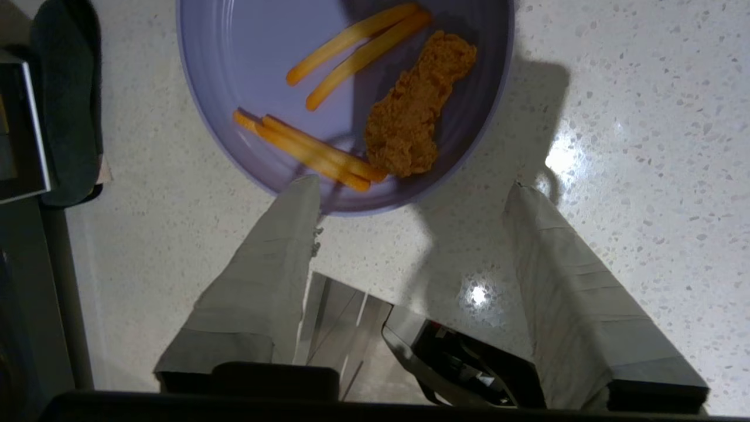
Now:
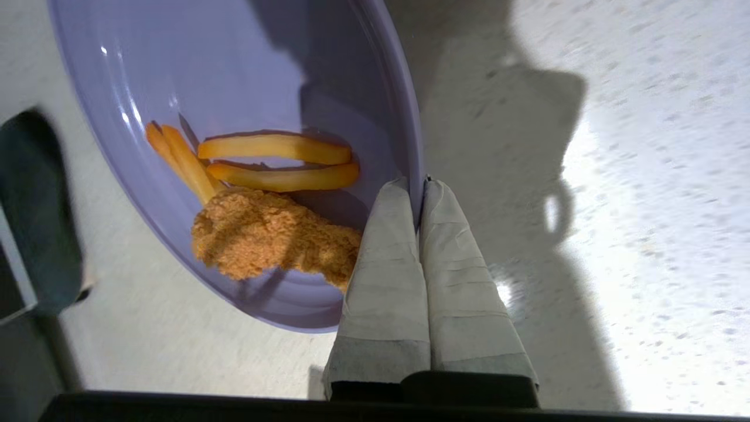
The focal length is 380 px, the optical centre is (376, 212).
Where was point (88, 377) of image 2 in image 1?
[81, 285]
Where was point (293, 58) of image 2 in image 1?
out of view
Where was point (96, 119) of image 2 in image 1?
out of view
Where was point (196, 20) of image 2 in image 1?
out of view
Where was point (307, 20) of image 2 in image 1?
out of view
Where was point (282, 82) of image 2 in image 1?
out of view
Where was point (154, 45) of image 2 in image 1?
out of view
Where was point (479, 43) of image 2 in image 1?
out of view
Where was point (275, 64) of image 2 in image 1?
out of view
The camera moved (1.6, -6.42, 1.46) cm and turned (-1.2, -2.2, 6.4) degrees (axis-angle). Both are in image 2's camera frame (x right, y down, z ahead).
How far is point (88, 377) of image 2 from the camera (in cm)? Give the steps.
In image 1: (81, 285)
Lens distortion: small
Without the rotation = (81, 285) rotated by (1.2, 2.2, -6.4) degrees = (114, 305)
Parallax in y = 305 - 377 = -72 px
Pixels from centre = 305 - 212 = 93 px
Depth = (focal length · move down - pixels from centre · move ahead) / parallax = (380 · (-6.42) - 93 · 1.46) / (-72) = (-2439.6 - 135.78) / (-72) = -2575.38 / (-72) = 35.8 cm
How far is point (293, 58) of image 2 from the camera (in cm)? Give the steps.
In image 1: out of view, so can't triangulate
Depth ≈ 16.1 cm
